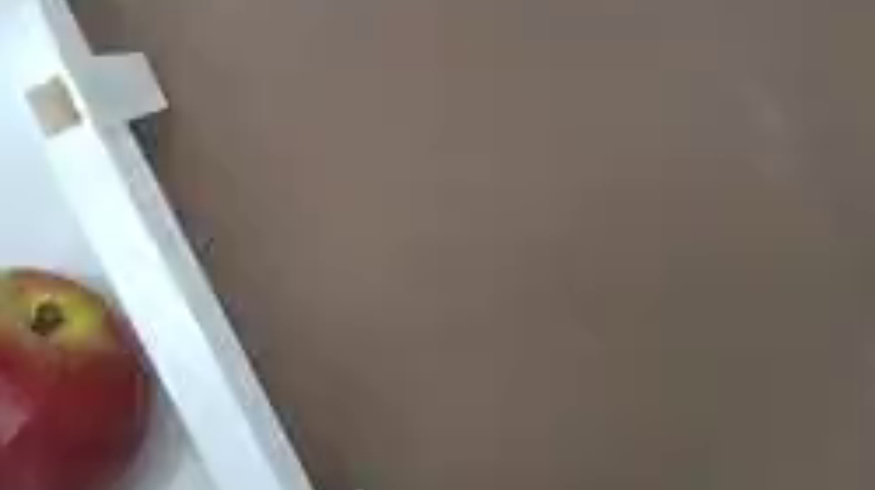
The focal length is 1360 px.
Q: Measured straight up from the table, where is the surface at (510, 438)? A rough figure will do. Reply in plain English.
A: Its height is 0.00 m.
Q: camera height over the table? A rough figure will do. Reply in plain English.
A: The camera is at 0.37 m.
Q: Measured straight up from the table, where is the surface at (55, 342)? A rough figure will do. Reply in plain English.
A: Its height is 0.05 m.
